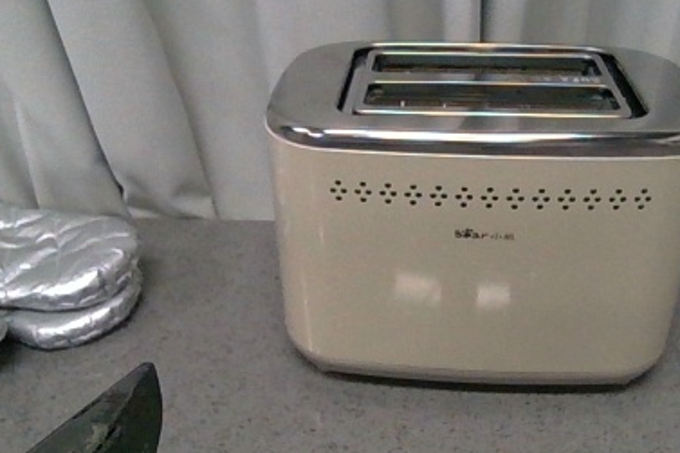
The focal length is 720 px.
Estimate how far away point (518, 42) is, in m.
0.570
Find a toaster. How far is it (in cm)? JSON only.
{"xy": [487, 203], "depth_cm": 38.4}
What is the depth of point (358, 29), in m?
0.545
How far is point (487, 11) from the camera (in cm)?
55.9
